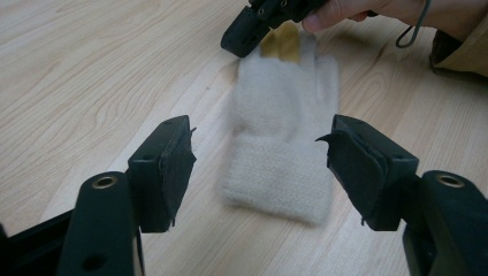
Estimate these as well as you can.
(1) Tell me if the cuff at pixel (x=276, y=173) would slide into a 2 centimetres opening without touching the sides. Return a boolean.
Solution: false
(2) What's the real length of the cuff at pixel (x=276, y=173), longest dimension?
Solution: 7 centimetres
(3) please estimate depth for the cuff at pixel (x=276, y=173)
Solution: 17 centimetres
